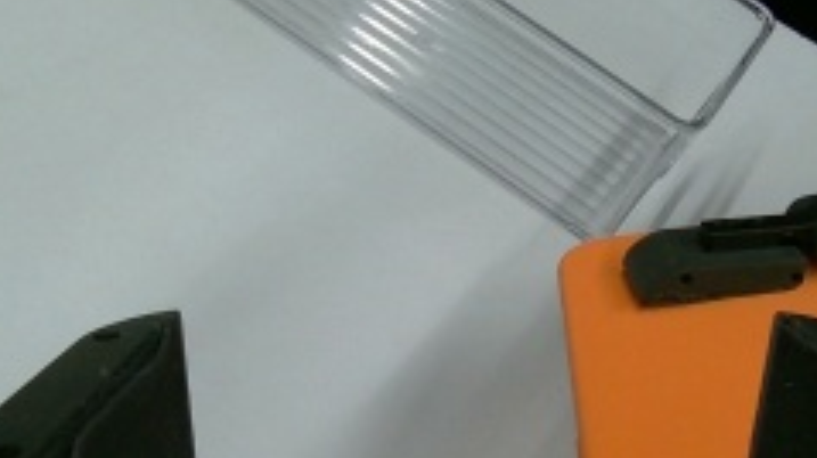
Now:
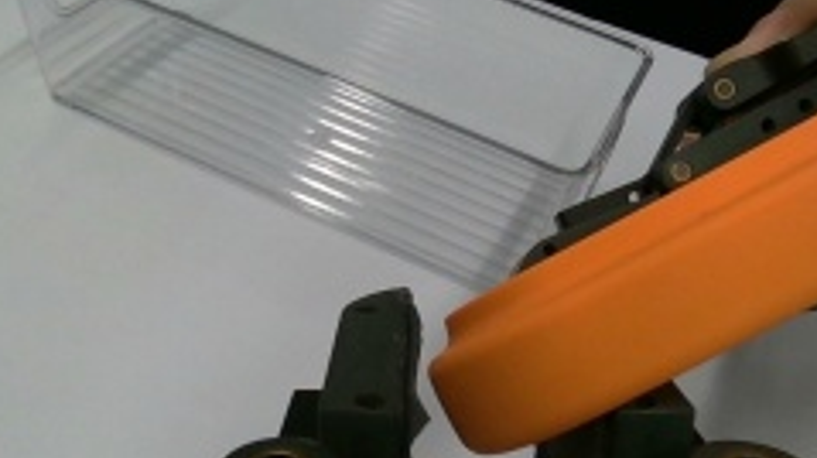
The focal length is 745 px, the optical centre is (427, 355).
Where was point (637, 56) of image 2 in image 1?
[758, 20]
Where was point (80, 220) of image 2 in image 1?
[179, 75]
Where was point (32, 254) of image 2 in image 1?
[130, 100]
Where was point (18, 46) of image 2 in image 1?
out of view
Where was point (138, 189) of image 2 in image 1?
[238, 55]
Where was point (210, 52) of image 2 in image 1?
out of view
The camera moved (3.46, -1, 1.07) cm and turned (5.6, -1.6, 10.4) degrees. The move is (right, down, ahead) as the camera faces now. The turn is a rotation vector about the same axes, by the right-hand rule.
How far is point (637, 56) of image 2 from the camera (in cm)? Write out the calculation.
Match in image 1: (758, 20)
Lens distortion: small
With the camera's turn undone = (758, 20) rotated by (-5.6, 1.6, -10.4) degrees = (711, 47)
Parallax in x = 711 - 637 = 74 px
Pixels from centre = 711 - 427 = 284 px
Depth = (focal length · move right - pixels from centre · move ahead) / parallax = (745 · 3.46 - 284 · 1.07) / 74 = (2577.7 - 303.88) / 74 = 2273.82 / 74 = 30.7 cm
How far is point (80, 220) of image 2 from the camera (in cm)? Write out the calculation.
Match in image 1: (179, 75)
Lens distortion: small
With the camera's turn undone = (179, 75) rotated by (-5.6, 1.6, -10.4) degrees = (170, 202)
Parallax in x = 170 - 80 = 90 px
Pixels from centre = 170 - 427 = -257 px
Depth = (focal length · move right - pixels from centre · move ahead) / parallax = (745 · 3.46 - (-257) · 1.07) / 90 = (2577.7 - (-274.99)) / 90 = 2852.69 / 90 = 31.7 cm
